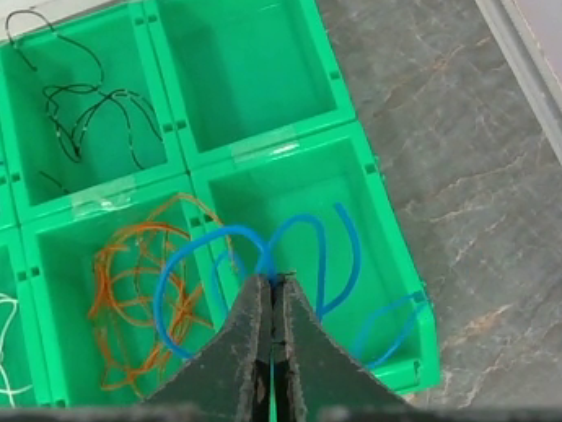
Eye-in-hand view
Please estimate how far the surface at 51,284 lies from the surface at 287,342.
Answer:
14.1 in
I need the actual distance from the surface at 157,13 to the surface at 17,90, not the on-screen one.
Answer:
4.7 in
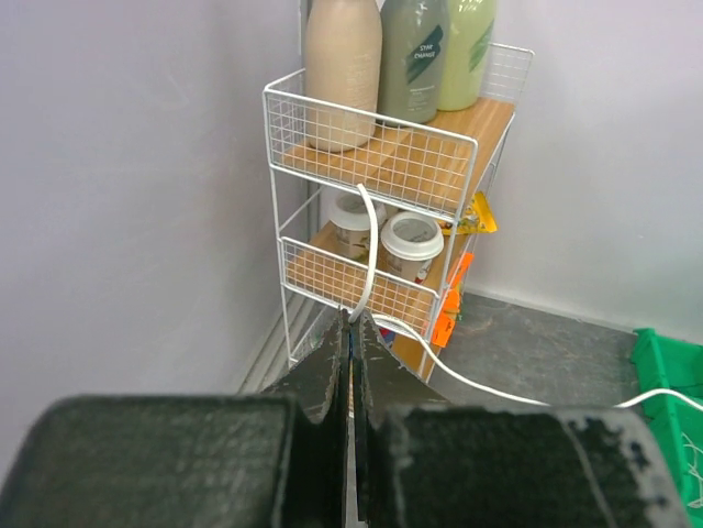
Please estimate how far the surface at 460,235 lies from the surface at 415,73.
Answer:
9.6 in
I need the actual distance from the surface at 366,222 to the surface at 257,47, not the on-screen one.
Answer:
10.6 in
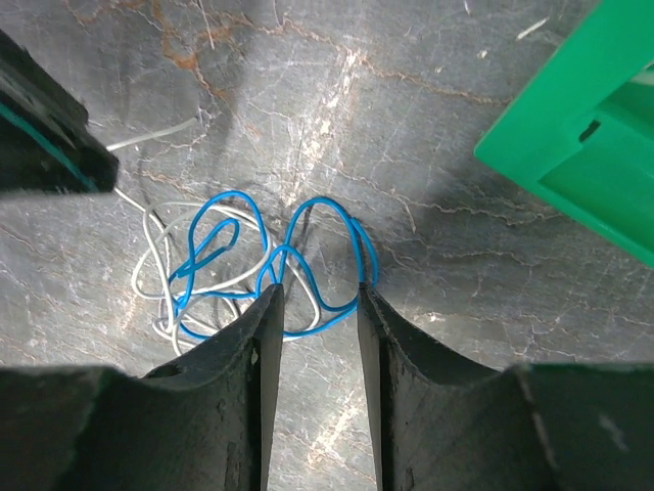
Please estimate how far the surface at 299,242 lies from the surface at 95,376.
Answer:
4.9 in
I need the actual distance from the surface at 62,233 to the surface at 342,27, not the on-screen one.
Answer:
6.9 in
